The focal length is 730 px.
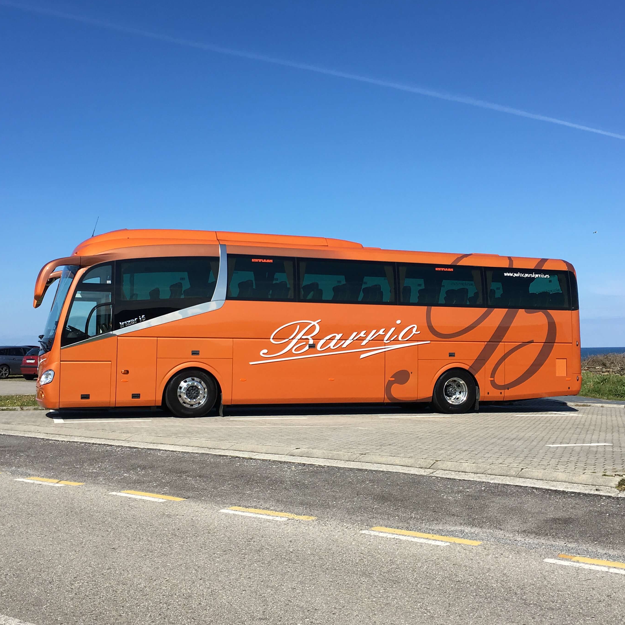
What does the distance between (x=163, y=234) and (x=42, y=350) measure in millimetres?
3626

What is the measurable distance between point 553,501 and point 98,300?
10755mm

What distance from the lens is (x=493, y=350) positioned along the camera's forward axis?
58.9 feet

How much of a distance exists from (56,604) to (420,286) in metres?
13.9

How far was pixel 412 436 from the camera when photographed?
1249 cm

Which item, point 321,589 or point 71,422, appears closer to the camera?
point 321,589

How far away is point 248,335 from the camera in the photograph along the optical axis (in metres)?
16.2

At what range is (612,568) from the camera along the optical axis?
5123mm

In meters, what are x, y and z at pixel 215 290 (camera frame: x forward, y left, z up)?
(15.92, 2.12, 0.48)

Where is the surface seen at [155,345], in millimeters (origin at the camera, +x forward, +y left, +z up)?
(15504, 3350, -701)

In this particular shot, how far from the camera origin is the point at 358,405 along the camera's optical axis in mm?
20097

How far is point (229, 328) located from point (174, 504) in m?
8.96

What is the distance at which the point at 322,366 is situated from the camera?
16697 millimetres

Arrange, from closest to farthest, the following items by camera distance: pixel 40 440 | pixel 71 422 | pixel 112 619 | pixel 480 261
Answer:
pixel 112 619
pixel 40 440
pixel 71 422
pixel 480 261

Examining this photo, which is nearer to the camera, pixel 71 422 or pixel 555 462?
pixel 555 462

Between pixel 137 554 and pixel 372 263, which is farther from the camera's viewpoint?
pixel 372 263

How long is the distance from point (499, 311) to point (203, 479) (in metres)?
11.4

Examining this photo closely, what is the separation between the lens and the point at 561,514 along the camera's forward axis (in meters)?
6.75

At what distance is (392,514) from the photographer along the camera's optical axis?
6.82m

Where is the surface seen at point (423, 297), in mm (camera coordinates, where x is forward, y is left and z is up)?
(17546, -2690, 355)

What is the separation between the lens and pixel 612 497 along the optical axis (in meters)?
7.43

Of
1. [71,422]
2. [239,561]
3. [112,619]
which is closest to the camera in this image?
[112,619]

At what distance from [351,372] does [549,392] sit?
5313 mm
